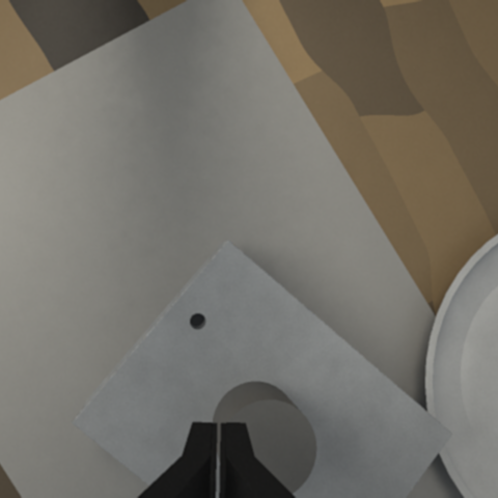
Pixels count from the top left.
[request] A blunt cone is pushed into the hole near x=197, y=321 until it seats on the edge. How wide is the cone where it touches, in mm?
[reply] 8
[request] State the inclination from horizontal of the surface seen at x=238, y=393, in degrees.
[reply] 90
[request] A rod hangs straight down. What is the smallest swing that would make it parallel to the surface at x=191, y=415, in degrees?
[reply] 90
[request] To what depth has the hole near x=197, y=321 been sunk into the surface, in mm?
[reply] 13
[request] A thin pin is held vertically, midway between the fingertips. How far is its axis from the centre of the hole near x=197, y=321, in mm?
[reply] 37
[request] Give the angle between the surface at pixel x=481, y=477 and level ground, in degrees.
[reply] 22
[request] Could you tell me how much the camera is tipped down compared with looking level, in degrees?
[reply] 80
